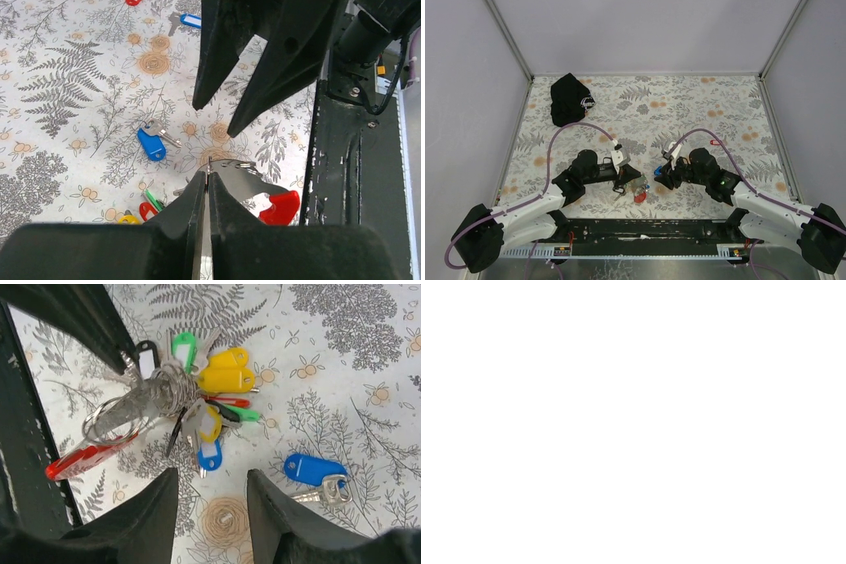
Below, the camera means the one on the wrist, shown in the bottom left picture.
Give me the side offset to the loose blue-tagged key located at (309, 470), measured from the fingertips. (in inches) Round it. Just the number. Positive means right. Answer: 3
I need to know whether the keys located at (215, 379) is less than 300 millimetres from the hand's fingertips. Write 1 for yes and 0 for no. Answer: 1
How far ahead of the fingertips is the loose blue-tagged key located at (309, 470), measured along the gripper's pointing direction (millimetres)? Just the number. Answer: 58
